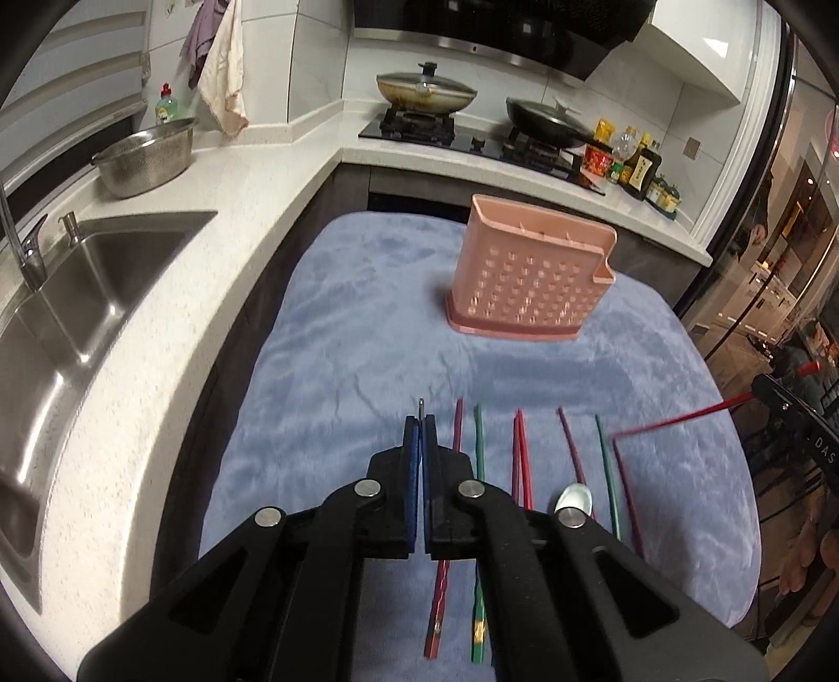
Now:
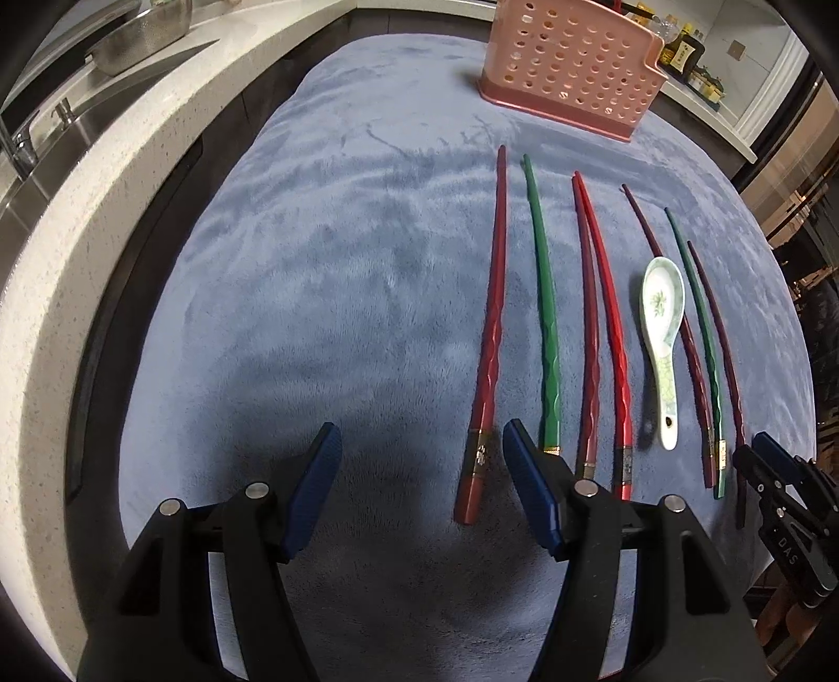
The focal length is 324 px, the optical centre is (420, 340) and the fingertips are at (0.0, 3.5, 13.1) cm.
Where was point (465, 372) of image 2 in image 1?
[428, 583]
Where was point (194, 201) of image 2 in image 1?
[216, 427]
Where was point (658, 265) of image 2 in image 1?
[571, 491]
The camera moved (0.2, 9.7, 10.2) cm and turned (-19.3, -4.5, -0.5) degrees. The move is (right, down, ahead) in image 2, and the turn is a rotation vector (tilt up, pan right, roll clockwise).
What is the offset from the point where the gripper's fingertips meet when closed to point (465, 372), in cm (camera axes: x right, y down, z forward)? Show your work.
Same point in image 1: (428, 583)
Lens distortion: too large to triangulate
Depth ~ 13.9 cm
Right of the camera = (x - centre x) * depth / focal length = (465 - 420) * 13.9 / 324 = 1.9 cm
Down from the camera = (y - centre y) * depth / focal length = (372 - 340) * 13.9 / 324 = 1.4 cm
Offset = (right, down, depth) - fingertips = (1.9, 1.4, 13.9) - (0.0, 3.5, 13.1) = (1.9, -2.1, 0.8) cm
If I closed now, would that point be between the fingertips? no
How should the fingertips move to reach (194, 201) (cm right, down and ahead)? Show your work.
Same point in image 1: (216, 427)
Lens distortion: too large to triangulate
Depth ~ 20.6 cm
Right of the camera ~ -19.2 cm
Down from the camera ~ -11.8 cm
Offset = (right, down, depth) - fingertips = (-19.2, -11.8, 20.6) - (0.0, 3.5, 13.1) = (-19.2, -15.3, 7.5) cm
If I closed now, would that point be between the fingertips? no
